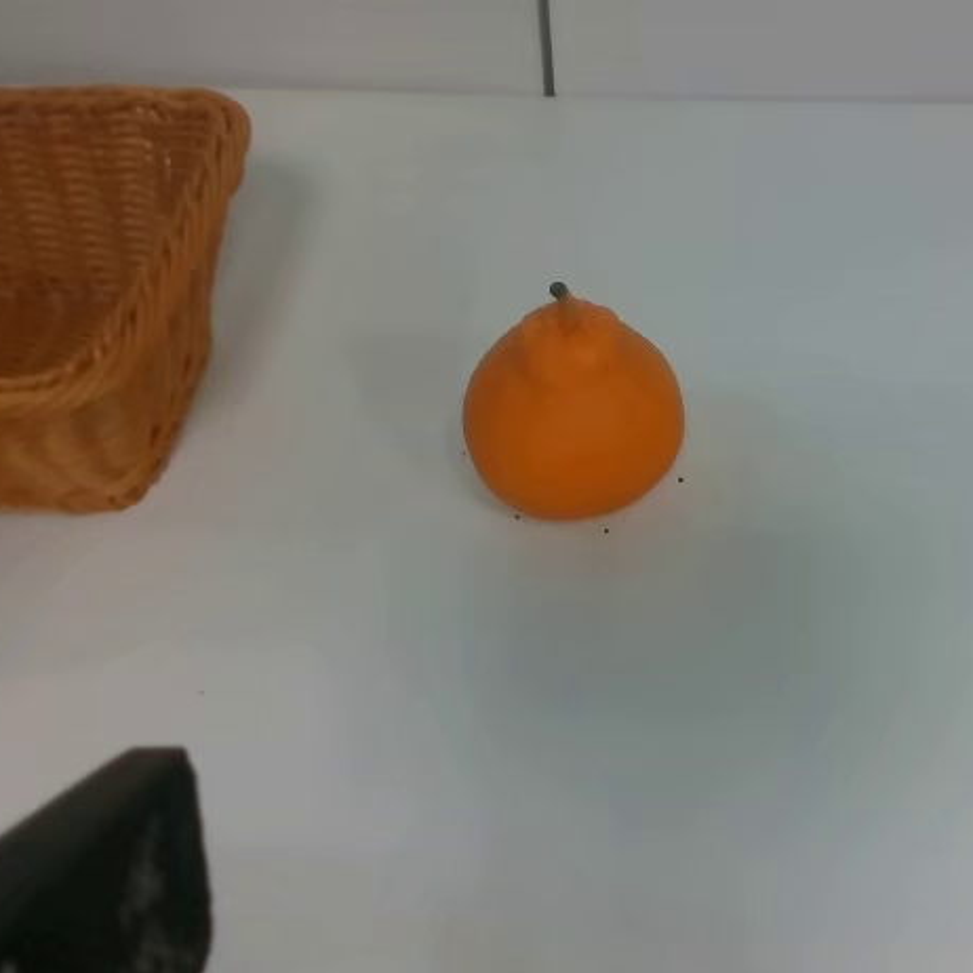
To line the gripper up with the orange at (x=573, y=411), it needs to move 2 centimetres to the left.
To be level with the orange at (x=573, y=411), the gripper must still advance 33 centimetres.
